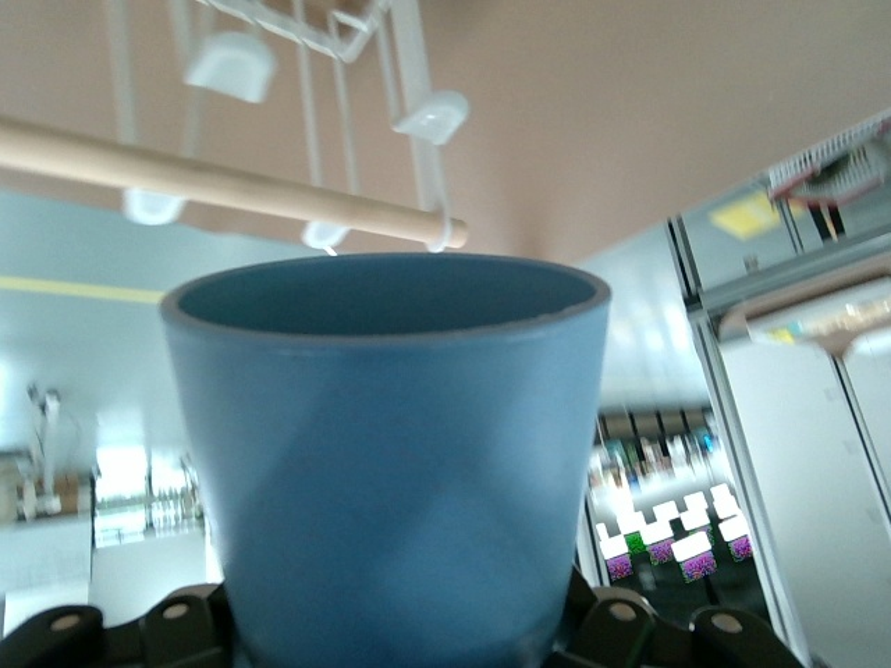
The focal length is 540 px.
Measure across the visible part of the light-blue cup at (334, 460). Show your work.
Real span ≈ 6.8 cm
Edges: (195, 460), (585, 460)
Span in the image = 585 - 195 = 390 px
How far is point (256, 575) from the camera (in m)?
0.092
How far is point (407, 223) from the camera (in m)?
0.237
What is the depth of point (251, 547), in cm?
9.0
